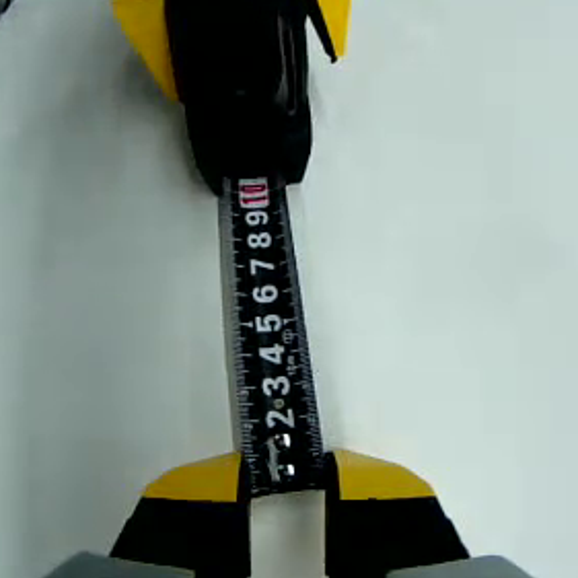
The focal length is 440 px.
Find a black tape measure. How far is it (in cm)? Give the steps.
Location: (266, 309)
Endpoints: (228, 340), (306, 330)
Size in the image = sqrt((306 - 228)^2 + (340 - 330)^2) = 79 px
True size ≈ 2.4 cm
Depth = focal length * true size / size in the image = 440 * 2.4 / 79 = 13.4 cm
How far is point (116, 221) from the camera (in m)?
0.17
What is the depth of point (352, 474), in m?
0.09
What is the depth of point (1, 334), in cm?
14.5
